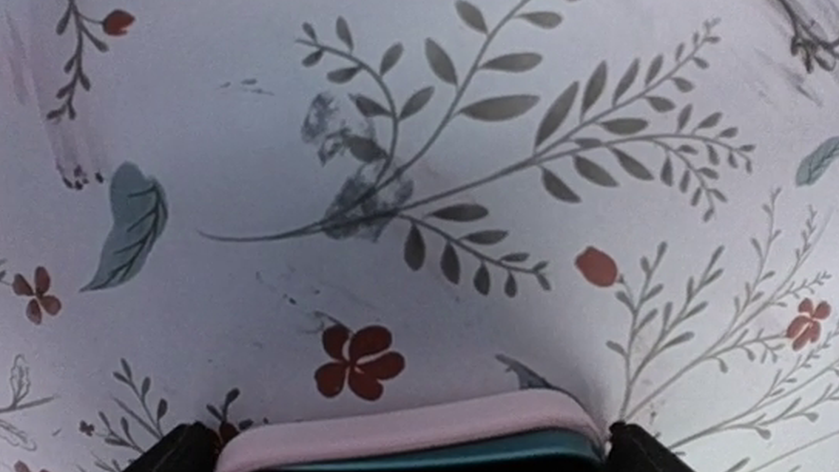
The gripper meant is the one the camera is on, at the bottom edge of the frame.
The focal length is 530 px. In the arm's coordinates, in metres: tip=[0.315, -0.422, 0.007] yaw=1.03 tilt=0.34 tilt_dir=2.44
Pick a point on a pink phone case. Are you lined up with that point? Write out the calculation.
Pink phone case: at (421, 429)
Going straight down, the gripper lands at: (407, 458)
Gap right in the image: about 0.002 m
Gap up in the image: about 0.010 m
Image right, in the arm's axes = (cos(yaw), sin(yaw)) = (cos(1.03), sin(1.03)) = (0.515, 0.857)
Image up, in the arm's axes = (-sin(yaw), cos(yaw)) = (-0.857, 0.515)
Move = gap right * image right + gap up * image up = 0.002 * (0.515, 0.857) + 0.010 * (-0.857, 0.515) = (-0.008, 0.007) m
Goal = tip + move = (0.315, -0.422) + (-0.008, 0.007) = (0.307, -0.415) m
Length of the move = sqrt((-0.008)^2 + 0.007^2) = 0.011 m
Lined up (within 0.02 m)? 0.011 < 0.02, so yes
